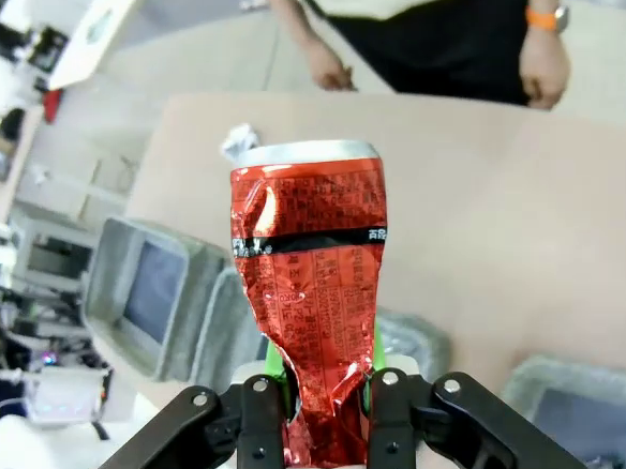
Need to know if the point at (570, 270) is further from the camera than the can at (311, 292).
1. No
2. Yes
2
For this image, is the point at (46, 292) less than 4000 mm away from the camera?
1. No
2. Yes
2
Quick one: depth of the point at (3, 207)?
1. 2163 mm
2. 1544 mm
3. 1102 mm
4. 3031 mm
2
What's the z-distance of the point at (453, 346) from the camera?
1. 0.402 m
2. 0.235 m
1
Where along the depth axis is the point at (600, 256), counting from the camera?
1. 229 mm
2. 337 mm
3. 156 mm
2
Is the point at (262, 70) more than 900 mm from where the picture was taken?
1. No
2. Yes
2
